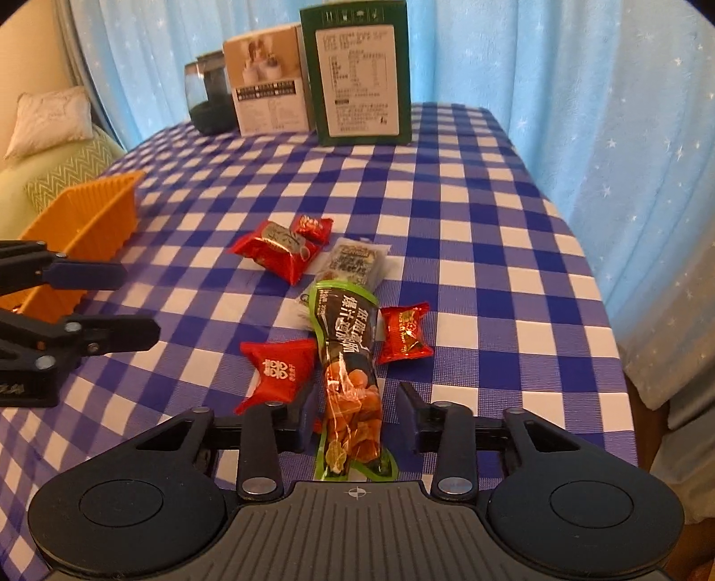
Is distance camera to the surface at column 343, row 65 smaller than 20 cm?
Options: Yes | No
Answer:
No
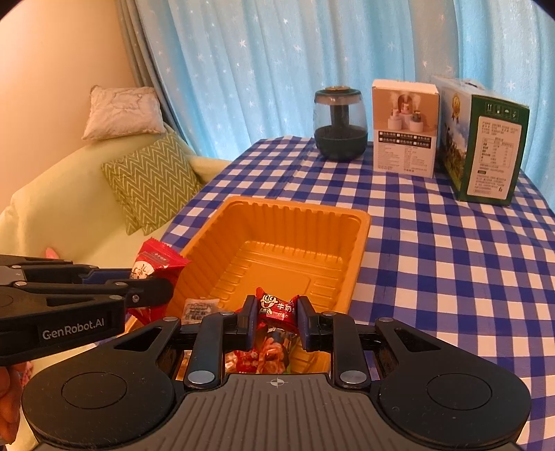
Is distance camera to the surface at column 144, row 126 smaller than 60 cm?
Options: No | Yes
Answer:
No
